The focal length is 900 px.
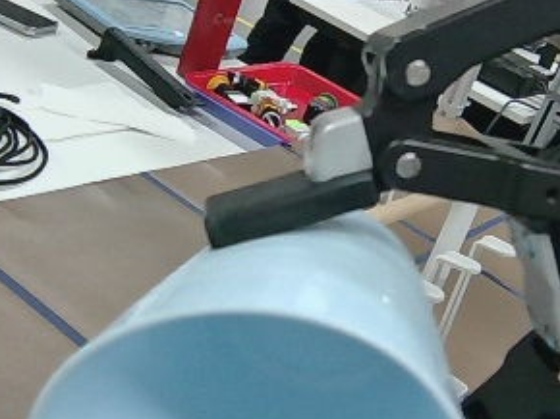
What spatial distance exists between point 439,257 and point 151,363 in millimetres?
459

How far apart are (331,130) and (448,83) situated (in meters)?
0.03

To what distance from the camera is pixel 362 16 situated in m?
2.22

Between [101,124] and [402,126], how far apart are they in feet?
3.23

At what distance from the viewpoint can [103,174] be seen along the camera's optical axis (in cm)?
102.8

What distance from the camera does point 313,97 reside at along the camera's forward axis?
56.72 inches

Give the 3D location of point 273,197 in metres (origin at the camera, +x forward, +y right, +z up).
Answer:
(0.202, -0.001, 0.003)

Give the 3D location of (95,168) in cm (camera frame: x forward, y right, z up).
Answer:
(103.6, -21.1, 4.7)

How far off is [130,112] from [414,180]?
1038 millimetres

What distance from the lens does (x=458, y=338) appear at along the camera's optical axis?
817 millimetres

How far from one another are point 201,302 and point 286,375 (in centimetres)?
6.2

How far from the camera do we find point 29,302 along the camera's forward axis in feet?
2.13

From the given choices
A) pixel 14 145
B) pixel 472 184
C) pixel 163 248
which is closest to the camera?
pixel 472 184

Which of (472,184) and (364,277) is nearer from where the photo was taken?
(364,277)

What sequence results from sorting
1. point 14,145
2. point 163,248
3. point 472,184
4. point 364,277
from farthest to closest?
1. point 14,145
2. point 163,248
3. point 472,184
4. point 364,277

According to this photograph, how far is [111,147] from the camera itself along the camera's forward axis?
1.09 meters

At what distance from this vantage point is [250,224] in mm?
201

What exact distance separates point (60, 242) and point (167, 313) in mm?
586

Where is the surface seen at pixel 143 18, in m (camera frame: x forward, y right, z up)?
(1.489, -0.227, 0.319)

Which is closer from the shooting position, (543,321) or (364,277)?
(364,277)

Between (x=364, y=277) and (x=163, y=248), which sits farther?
(x=163, y=248)

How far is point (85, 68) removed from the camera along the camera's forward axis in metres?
1.30

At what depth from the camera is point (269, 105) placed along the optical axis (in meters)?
1.33
